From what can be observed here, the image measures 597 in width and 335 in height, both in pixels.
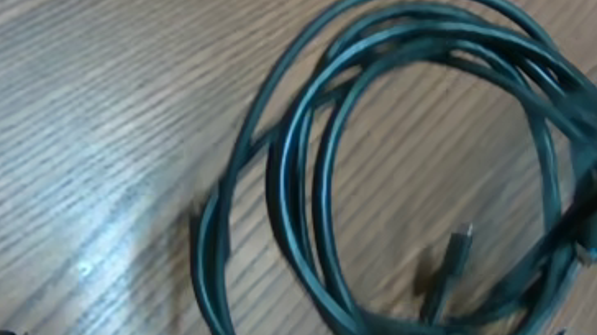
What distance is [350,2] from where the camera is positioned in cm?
32.9

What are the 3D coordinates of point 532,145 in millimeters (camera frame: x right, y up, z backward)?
(159, 15, -364)

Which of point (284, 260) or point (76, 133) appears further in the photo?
point (284, 260)

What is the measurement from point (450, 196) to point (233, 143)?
0.138m

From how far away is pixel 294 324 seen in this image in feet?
0.874

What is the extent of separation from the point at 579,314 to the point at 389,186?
0.160 metres

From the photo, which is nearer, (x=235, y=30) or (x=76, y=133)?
(x=76, y=133)

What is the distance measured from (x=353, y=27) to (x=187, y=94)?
11.4 cm

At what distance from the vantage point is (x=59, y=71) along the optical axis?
250 mm

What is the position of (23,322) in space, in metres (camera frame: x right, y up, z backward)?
(-0.115, -0.065, -0.219)

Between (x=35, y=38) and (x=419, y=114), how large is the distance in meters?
0.216

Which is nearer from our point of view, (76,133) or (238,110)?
(76,133)

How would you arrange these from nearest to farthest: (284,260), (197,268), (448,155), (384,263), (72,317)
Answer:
1. (72,317)
2. (197,268)
3. (284,260)
4. (384,263)
5. (448,155)

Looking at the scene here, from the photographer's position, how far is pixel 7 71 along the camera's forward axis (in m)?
0.240

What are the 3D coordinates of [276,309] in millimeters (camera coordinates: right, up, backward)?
(-11, -71, -264)

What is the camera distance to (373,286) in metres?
0.289

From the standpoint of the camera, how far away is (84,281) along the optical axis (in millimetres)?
232

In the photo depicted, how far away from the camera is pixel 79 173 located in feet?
0.794

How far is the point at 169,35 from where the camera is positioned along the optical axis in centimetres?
27.6

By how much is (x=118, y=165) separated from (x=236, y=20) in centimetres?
10.4

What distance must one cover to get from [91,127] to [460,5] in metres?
0.256

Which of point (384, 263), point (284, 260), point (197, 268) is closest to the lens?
point (197, 268)

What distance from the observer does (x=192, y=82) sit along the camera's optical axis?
0.275m
